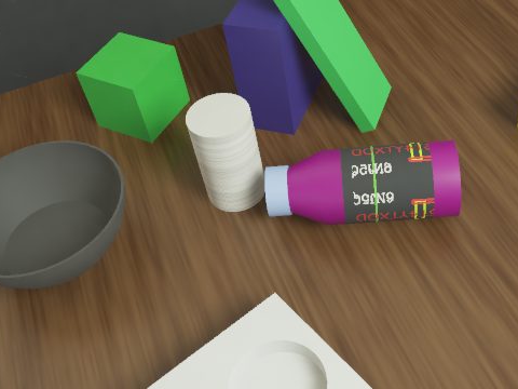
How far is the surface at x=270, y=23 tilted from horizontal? 0 deg.
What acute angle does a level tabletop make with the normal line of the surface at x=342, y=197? 32 deg.
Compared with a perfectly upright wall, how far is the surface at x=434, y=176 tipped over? 52 deg.
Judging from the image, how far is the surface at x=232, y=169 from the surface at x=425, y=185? 4 inches.
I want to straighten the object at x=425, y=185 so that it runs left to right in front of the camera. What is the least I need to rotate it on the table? 2 deg.
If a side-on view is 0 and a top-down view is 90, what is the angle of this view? 47 deg.
